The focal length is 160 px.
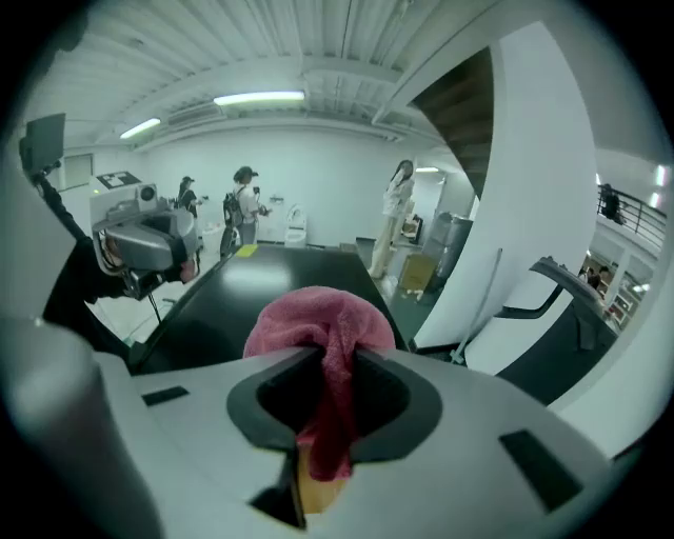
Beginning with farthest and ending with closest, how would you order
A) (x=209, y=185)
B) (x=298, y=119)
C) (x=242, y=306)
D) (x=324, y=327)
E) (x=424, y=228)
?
(x=424, y=228), (x=209, y=185), (x=298, y=119), (x=242, y=306), (x=324, y=327)

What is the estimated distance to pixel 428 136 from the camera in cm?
208.1

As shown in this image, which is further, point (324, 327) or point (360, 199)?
point (360, 199)

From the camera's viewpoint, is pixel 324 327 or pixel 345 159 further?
pixel 345 159

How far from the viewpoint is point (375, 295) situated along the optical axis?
325 millimetres

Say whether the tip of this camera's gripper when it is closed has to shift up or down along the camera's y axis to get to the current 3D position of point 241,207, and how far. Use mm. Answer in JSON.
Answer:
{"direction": "up", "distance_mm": 814}

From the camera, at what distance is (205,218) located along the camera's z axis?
316.6cm

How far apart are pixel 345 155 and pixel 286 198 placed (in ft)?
5.061

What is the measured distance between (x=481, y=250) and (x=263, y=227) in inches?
148.01

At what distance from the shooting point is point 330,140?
273.9cm

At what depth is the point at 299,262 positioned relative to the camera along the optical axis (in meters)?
0.393

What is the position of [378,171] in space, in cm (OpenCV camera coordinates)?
(92.8, -203.9, 305.0)

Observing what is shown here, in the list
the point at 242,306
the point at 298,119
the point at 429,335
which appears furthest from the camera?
the point at 298,119

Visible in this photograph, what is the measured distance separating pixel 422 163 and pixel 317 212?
8.679 ft

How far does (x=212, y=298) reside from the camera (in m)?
0.239

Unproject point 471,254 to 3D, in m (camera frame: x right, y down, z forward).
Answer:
(0.828, -0.071, 0.793)

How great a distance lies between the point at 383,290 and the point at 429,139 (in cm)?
277.7

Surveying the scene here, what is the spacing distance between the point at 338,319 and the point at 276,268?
0.953 feet

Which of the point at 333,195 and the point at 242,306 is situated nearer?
the point at 242,306

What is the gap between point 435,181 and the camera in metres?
3.250

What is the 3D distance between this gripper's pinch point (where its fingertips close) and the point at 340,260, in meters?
0.338

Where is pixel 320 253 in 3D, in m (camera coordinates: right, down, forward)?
(-0.043, -0.037, 0.459)

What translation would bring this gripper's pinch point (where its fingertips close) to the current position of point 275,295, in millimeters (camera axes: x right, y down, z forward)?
(-103, 1, 173)

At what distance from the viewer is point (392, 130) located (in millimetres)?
2264

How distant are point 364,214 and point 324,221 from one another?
92.8cm

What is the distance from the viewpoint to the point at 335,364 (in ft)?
0.301

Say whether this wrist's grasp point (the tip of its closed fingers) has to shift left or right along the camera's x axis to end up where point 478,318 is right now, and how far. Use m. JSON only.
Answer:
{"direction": "right", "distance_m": 1.052}
